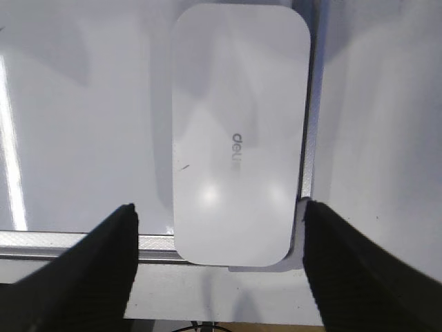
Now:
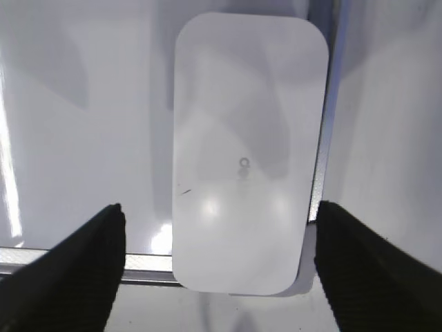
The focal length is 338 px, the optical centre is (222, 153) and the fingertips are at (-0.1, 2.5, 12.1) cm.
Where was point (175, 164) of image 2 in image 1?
[174, 141]
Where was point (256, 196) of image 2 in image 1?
[249, 171]
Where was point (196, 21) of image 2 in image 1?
[190, 13]
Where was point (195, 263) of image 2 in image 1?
[196, 236]
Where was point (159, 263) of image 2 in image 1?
[164, 242]
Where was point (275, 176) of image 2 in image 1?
[265, 154]
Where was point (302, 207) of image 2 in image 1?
[292, 181]
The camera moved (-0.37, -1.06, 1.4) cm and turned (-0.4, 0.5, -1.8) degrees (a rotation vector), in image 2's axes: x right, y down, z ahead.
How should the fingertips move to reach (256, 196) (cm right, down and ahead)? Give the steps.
Match in image 1: (249, 171)
Lens distortion: small
Corrected for the turn = (249, 171) rotated by (0.4, -0.5, 1.8) degrees = (245, 169)
Shift in y = 169 − 196 = -27 px
Pixels from centre = 169 − 153 = 16 px
Depth = (focal length × move down − pixels from centre × move ahead) / shift = (338 × (-1.06) − 16 × 1.4) / (-27) = (-358.28 − 22.4) / (-27) = -380.68 / (-27) = 14.1 cm
Right of the camera = (x − centre x) × depth / focal length = (256 − 222) × 14.1 / 338 = 1.4 cm
Down from the camera = (y − centre y) × depth / focal length = (196 − 153) × 14.1 / 338 = 1.8 cm
Offset = (right, down, depth) − fingertips = (1.4, 1.8, 14.1) − (-0.1, 2.5, 12.1) = (1.5, -0.7, 2.0) cm
If I closed now, would that point be between the fingertips? no
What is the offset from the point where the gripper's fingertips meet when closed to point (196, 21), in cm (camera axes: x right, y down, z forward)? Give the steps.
Match in image 1: (190, 13)
Lens distortion: small
Corrected for the turn = (190, 13) rotated by (0.4, -0.5, 1.8) degrees = (191, 9)
Shift in y = 9 − 21 = -12 px
Pixels from centre = 9 − 153 = -144 px
Depth = (focal length × move down − pixels from centre × move ahead) / shift = (338 × (-1.06) − (-144) × 1.4) / (-12) = (-358.28 − (-201.6)) / (-12) = -156.68 / (-12) = 13.1 cm
Right of the camera = (x − centre x) × depth / focal length = (196 − 222) × 13.1 / 338 = -1.0 cm
Down from the camera = (y − centre y) × depth / focal length = (21 − 153) × 13.1 / 338 = -5.1 cm
Offset = (right, down, depth) − fingertips = (-1.0, -5.1, 13.1) − (-0.1, 2.5, 12.1) = (-0.9, -7.6, 1.0) cm
If I closed now, would that point be between the fingertips? no
